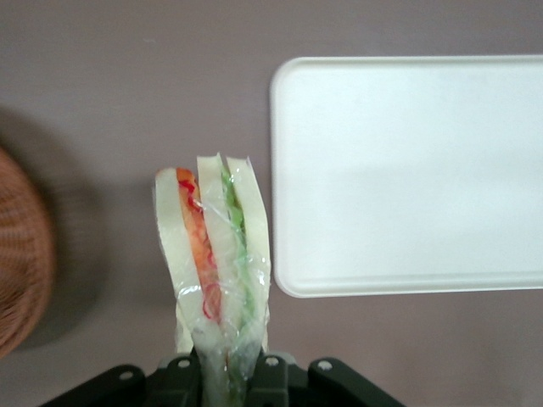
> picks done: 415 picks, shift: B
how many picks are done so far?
415 picks
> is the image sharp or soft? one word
Soft
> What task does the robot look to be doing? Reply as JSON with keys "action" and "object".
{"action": "holding or moving with gripper", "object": "wrapped sandwich"}
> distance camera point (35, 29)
That's 33.1 cm.
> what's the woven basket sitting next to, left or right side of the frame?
left side of the frame
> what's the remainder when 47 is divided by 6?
47 divided by 6 leaves a remainder of 5.
